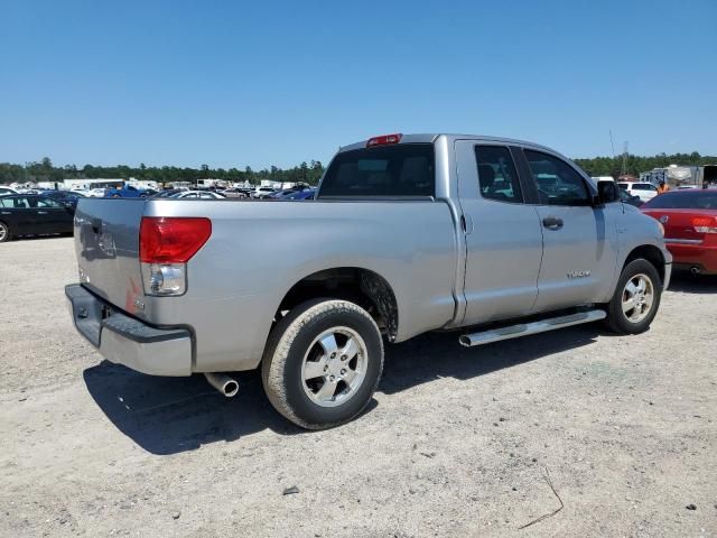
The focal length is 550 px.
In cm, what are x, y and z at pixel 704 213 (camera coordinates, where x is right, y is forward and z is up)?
(495, 790, 79)

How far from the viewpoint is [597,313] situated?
5.14 metres

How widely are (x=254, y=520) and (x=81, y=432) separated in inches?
61.8

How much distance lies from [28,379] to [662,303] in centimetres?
737

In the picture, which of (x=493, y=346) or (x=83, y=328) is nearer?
(x=83, y=328)

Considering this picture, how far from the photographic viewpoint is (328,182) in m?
5.20

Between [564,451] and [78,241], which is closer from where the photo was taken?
[564,451]

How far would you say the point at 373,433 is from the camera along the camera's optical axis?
11.5 feet

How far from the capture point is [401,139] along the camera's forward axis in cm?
452

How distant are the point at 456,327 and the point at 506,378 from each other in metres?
0.71

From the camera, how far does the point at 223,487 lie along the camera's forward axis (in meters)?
2.88

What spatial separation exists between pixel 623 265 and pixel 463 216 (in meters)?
2.35

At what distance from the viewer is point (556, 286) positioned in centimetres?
475

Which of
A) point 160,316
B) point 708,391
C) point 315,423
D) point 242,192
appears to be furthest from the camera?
point 242,192

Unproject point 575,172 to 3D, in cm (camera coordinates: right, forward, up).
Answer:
(201, 511, 90)

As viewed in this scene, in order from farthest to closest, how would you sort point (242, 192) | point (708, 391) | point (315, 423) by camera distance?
1. point (242, 192)
2. point (708, 391)
3. point (315, 423)

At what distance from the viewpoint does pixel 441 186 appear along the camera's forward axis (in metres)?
4.07

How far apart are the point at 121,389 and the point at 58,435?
2.50 ft

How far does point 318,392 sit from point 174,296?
3.68ft

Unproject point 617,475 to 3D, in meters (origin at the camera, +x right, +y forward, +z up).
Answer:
(1.40, 2.98, -1.12)

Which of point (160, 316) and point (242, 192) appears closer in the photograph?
point (160, 316)

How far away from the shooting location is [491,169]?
14.4 feet

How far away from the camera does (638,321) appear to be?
18.9 ft
